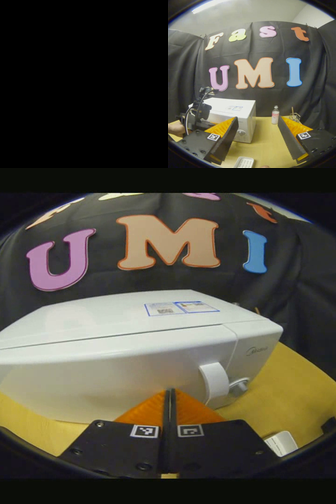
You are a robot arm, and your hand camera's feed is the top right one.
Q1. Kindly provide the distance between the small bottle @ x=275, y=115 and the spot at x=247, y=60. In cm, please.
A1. 61.3 cm

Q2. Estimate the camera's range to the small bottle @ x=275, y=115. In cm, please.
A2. 54.4 cm

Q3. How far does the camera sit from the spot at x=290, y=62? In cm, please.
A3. 61.1 cm

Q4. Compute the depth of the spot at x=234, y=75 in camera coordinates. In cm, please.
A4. 73.8 cm

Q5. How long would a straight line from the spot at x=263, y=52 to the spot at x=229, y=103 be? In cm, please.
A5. 58.4 cm

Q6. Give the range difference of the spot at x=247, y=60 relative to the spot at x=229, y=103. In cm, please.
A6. 20.5 cm

